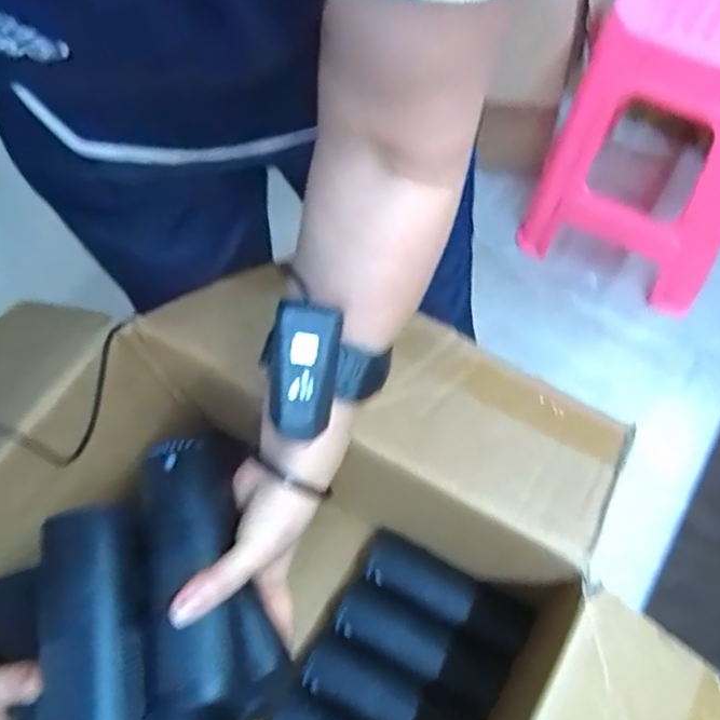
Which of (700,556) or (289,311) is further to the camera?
(700,556)

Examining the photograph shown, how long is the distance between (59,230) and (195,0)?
150.5 cm

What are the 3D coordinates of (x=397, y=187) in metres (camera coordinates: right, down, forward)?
(0.021, -0.084, 0.330)

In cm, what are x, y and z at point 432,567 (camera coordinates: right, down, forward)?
(7.0, 20.0, 58.2)

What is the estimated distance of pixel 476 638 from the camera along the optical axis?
0.54 meters

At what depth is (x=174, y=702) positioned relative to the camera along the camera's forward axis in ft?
1.17

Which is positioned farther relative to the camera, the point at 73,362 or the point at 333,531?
the point at 333,531

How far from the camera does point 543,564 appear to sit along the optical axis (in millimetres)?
549

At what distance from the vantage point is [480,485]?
1.403 feet

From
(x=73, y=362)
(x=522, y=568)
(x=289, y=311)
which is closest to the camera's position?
(x=289, y=311)

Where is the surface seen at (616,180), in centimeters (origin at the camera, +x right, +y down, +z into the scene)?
(59.7, -40.7, 145.6)

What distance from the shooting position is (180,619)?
34.6cm

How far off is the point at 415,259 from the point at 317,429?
104 millimetres

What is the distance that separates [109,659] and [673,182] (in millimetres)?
1510

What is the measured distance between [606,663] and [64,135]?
20.42 inches

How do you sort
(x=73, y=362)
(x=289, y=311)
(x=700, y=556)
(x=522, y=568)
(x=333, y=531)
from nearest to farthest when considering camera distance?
1. (x=289, y=311)
2. (x=73, y=362)
3. (x=522, y=568)
4. (x=333, y=531)
5. (x=700, y=556)

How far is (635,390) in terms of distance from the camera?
3.781 feet

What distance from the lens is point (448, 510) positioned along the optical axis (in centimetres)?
62.1

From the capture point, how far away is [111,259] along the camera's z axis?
2.120 feet

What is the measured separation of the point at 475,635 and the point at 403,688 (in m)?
0.08

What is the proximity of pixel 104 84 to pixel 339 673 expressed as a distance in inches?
19.32

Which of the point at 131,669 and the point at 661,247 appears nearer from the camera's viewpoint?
the point at 131,669

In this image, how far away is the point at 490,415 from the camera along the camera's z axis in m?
0.50
